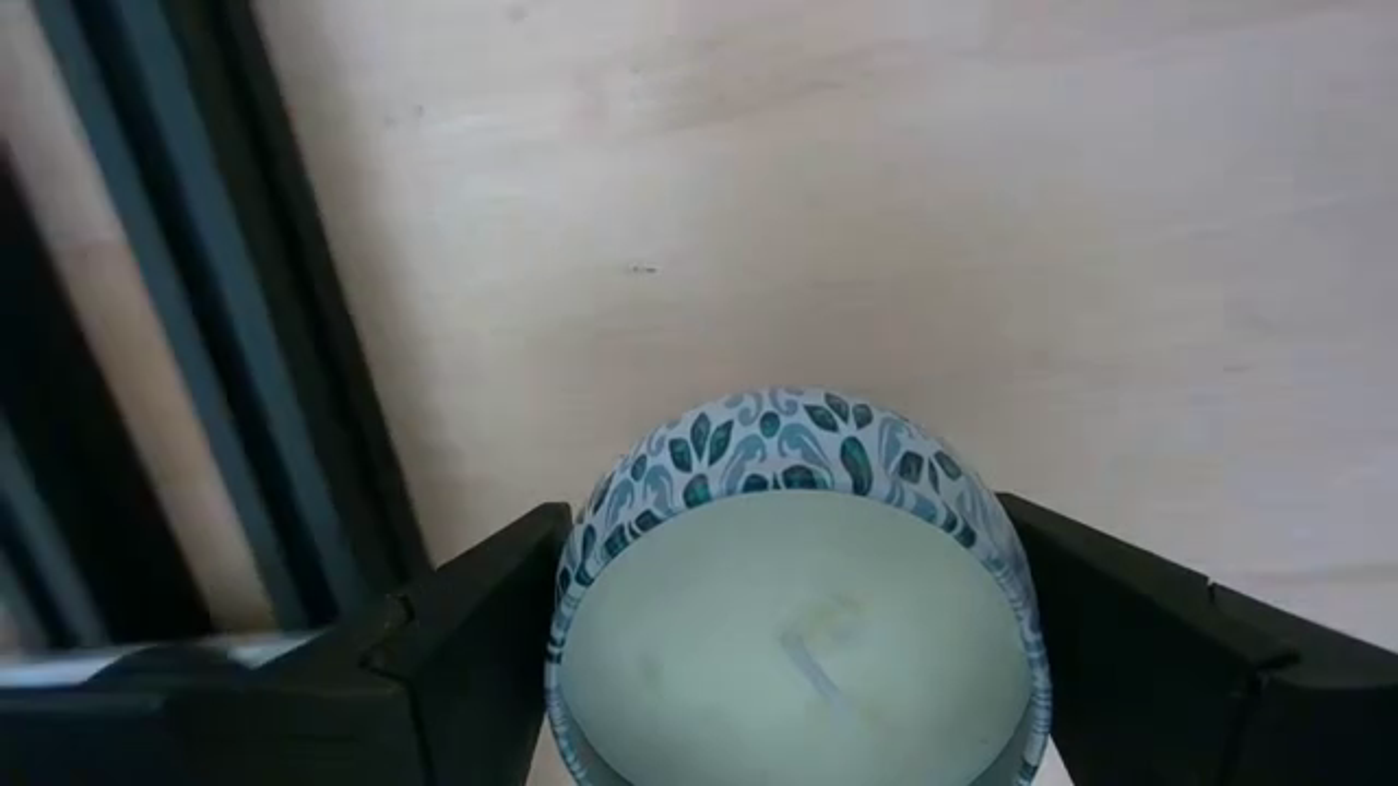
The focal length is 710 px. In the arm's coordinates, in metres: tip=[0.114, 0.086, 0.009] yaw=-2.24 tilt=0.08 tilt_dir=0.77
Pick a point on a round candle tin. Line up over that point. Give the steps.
Round candle tin: pixel (791, 601)
Going straight down, the gripper lands at: (769, 523)
Offset right in the image ≈ 0.002 m
Offset up in the image ≈ 0.007 m, ignoring height (the point only appears below the landing spot because of the viewpoint)
Image right, in the arm's axes = (cos(yaw), sin(yaw)) = (cos(-2.24), sin(-2.24)) = (-0.620, -0.784)
Image up, in the arm's axes = (-sin(yaw), cos(yaw)) = (0.784, -0.620)
Move = offset right · image right + offset up · image up = 0.002 · (-0.620, -0.784) + 0.007 · (0.784, -0.620) = (0.004, -0.006) m
Target = tip + move = (0.114, 0.086) + (0.004, -0.006) = (0.118, 0.080) m
Distance to move = √(0.004² + (-0.006)²) = 0.007 m
Lined up before moving (within 0.02 m)? 0.007 < 0.02, so yes
